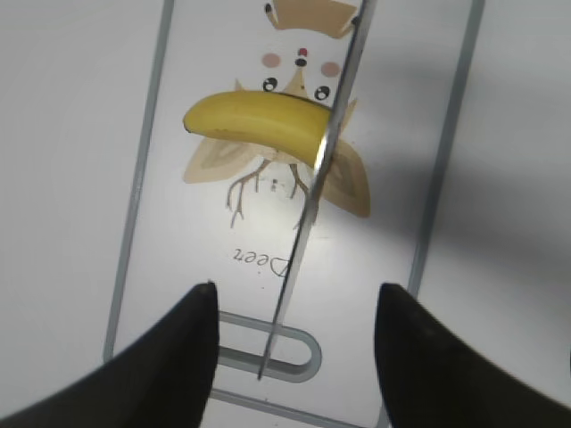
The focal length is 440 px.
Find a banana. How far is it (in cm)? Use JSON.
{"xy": [288, 124], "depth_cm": 28.1}
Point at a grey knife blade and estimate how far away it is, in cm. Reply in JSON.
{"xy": [363, 20], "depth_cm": 30.0}
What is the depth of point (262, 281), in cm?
32.4
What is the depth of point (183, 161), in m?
0.323
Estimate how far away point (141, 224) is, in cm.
33.2
